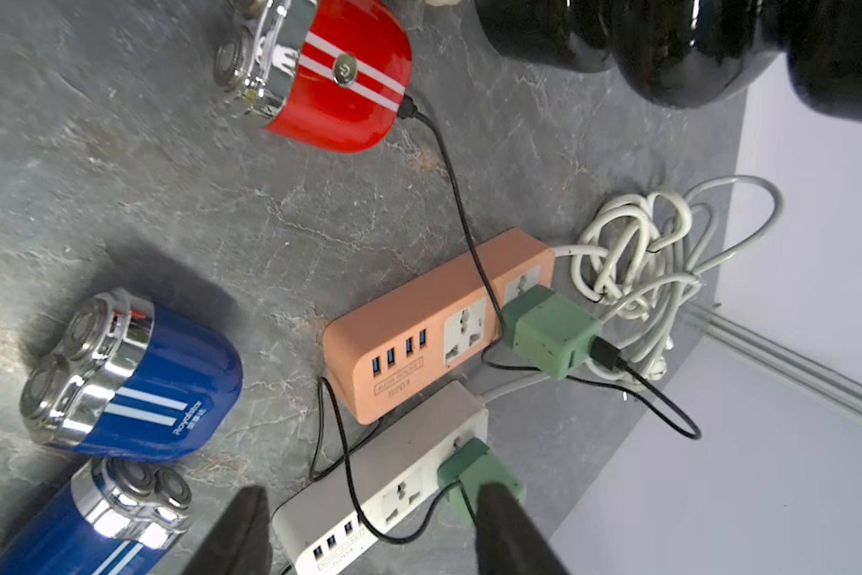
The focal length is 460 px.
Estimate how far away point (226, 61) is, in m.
0.151
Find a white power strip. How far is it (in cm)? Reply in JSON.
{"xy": [323, 535], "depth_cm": 27.2}
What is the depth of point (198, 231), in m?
0.188
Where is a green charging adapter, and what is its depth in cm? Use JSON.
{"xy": [474, 466], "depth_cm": 31.7}
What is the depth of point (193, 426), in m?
0.177
